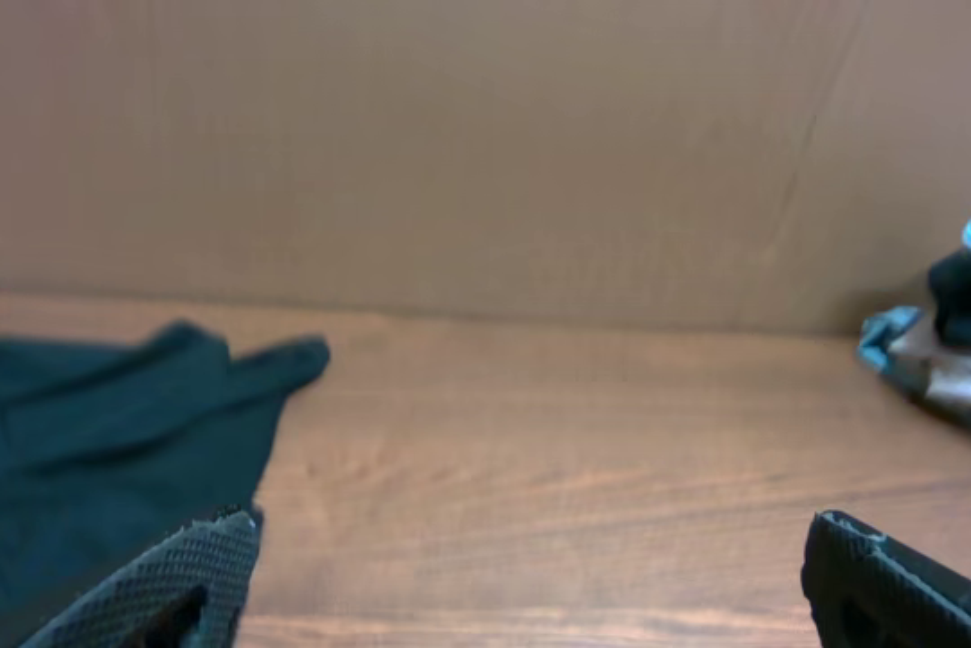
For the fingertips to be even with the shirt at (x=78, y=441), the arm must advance 25 centimetres.
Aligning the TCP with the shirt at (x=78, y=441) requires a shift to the left.
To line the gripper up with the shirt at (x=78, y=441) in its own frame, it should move 31 centimetres to the left and 17 centimetres down.
